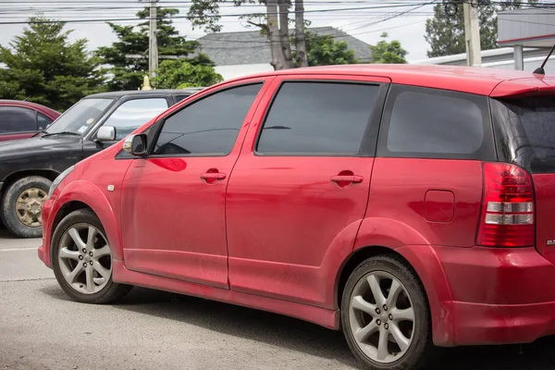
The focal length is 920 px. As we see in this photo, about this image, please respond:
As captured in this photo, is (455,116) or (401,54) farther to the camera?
(401,54)

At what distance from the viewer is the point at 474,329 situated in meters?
4.58

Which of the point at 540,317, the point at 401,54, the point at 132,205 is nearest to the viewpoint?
the point at 540,317

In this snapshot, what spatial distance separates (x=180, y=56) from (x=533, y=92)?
217 ft

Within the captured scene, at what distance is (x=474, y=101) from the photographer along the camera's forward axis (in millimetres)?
4770

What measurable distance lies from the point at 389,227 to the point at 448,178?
0.42m

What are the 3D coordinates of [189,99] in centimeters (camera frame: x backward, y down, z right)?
(-655, -61, -63)

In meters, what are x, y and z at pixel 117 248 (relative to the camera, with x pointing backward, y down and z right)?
(-6.75, 0.46, -1.17)

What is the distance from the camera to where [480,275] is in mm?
4527

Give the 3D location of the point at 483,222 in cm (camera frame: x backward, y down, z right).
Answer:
(-454, 18, 101)

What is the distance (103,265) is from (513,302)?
140 inches

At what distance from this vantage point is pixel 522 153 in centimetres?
458

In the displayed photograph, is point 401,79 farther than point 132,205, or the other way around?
point 132,205

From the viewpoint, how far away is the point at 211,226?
596 cm

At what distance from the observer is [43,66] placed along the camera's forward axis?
196 ft

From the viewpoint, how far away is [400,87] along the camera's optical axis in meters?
5.14

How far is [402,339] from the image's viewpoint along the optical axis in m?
4.88

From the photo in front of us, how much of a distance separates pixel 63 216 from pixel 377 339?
127 inches

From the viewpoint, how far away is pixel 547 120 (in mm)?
4750

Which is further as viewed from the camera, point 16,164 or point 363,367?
point 16,164

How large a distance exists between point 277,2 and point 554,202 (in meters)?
38.6

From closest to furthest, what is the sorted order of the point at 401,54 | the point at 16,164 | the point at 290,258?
the point at 290,258
the point at 16,164
the point at 401,54

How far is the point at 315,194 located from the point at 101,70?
58918 mm
